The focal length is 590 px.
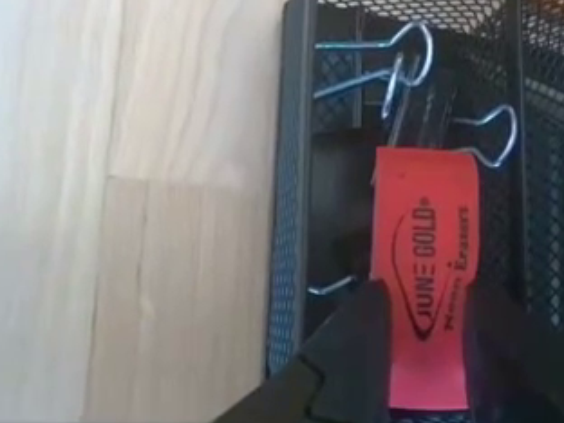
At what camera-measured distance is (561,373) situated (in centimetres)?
6.7

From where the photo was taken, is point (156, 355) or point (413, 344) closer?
point (413, 344)

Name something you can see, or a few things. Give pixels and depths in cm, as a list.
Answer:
- red eraser [425, 273]: 10.4 cm

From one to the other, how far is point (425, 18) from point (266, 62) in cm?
4.3

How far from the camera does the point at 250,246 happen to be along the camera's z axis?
0.498 feet

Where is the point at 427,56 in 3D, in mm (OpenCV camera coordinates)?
(37, -39, 143)

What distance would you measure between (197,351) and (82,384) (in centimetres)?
2.6

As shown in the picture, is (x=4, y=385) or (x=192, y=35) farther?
(x=192, y=35)

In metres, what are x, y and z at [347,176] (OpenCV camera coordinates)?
(0.017, -0.009, 0.143)

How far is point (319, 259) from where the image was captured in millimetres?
140

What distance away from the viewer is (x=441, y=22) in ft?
0.47

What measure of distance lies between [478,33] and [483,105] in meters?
0.02

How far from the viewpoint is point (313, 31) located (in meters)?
0.13

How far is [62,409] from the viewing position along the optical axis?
13.8cm

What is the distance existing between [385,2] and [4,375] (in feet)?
0.40

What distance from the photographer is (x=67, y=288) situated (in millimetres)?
142

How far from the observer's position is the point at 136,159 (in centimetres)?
14.9

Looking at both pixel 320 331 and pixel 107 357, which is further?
pixel 107 357
